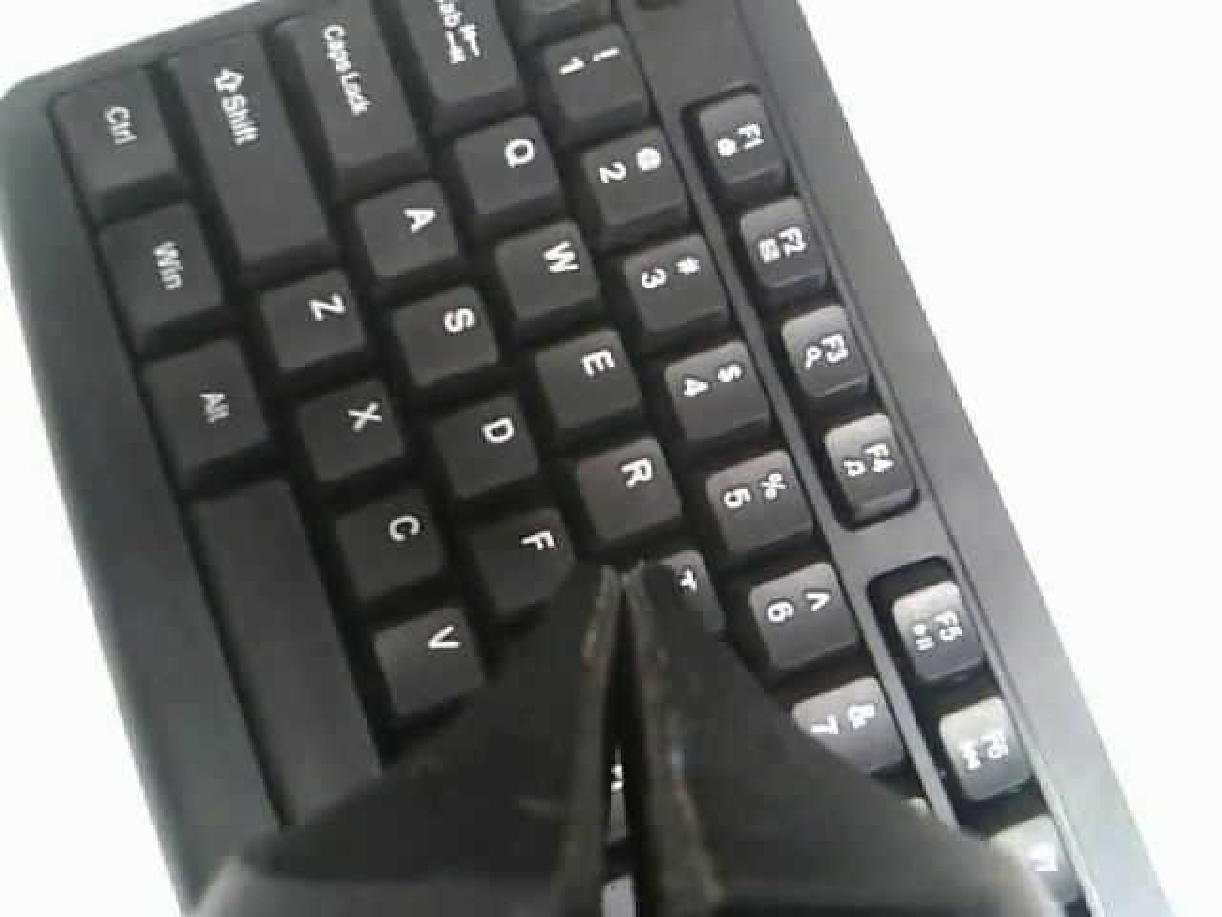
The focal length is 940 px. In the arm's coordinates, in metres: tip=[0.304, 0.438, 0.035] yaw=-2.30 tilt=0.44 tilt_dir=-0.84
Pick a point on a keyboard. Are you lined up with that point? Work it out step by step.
Keyboard: pixel (430, 304)
Going straight down, the gripper lands at: (606, 649)
Error right in the image ≈ -0.029 m
Error up in the image ≈ 0.053 m
Image right, in the arm's axes = (cos(yaw), sin(yaw)) = (cos(-2.30), sin(-2.30)) = (-0.666, -0.746)
Image up, in the arm's axes = (-sin(yaw), cos(yaw)) = (0.746, -0.666)
Move = error right × image right + error up × image up = -0.029 × (-0.666, -0.746) + 0.053 × (0.746, -0.666) = (0.059, -0.014) m
New position = tip + move = (0.304, 0.438) + (0.059, -0.014) = (0.363, 0.424) m
Length of the move = √(0.059² + (-0.014)²) = 0.061 m
Lined up (within 0.02 m)? 0.061 ≥ 0.02, so no
